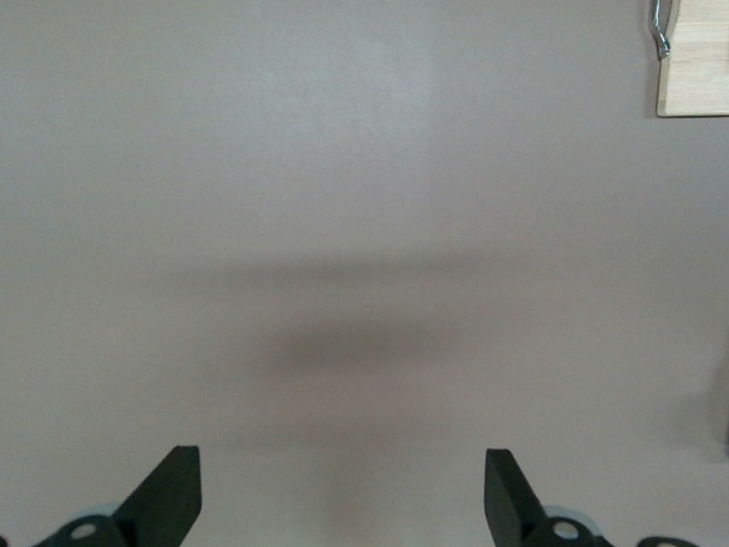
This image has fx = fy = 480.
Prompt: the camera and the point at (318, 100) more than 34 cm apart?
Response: yes

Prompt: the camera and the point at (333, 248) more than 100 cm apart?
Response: no

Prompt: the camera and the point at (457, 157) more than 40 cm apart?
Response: yes

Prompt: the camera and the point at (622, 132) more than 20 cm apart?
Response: yes

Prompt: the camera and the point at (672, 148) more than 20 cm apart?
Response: yes

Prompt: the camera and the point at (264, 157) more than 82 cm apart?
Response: no

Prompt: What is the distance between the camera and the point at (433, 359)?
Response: 58.4 cm

